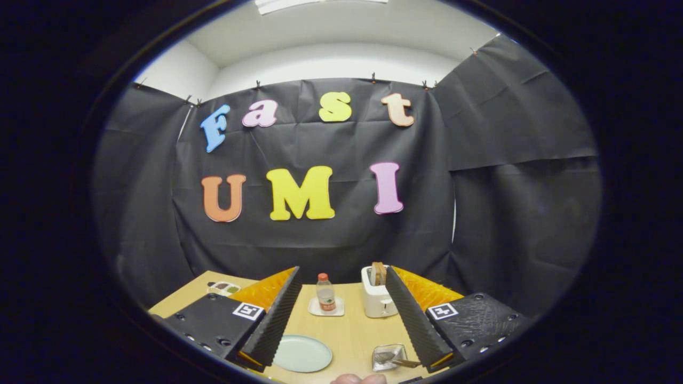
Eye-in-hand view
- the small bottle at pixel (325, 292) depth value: 46.6 centimetres
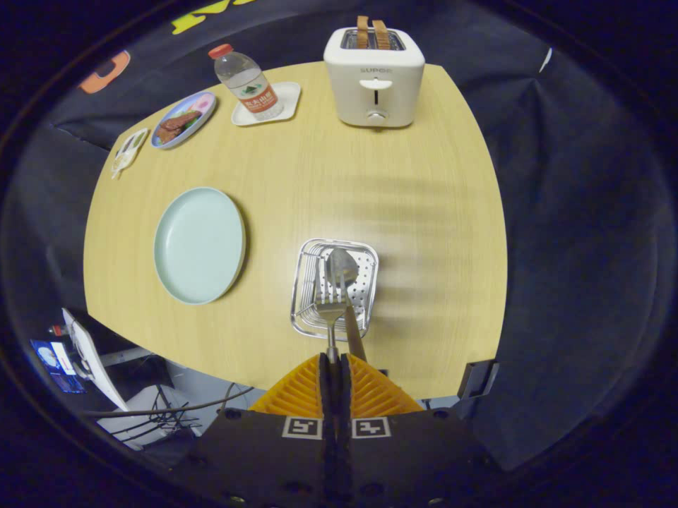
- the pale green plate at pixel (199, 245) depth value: 33.5 centimetres
